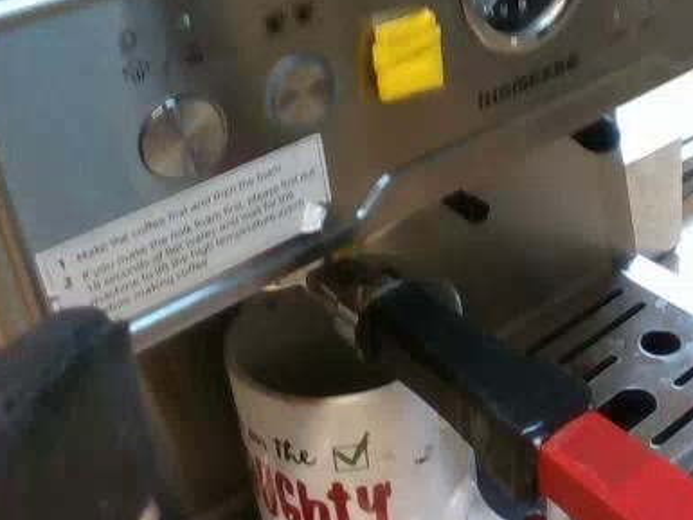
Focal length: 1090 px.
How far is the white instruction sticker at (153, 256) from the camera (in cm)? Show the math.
Physical size ≈ 6.7 cm
Opposite edges: (50, 301), (326, 181)
Apparent size = √((326 - 50)² + (301 - 181)²) = 301 px
Distance from the camera = focal length × physical size / apparent size = 1090 × 6.7 / 301 = 24.3 cm
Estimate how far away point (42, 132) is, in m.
0.213
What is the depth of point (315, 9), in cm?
24.8
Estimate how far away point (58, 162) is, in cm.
21.8
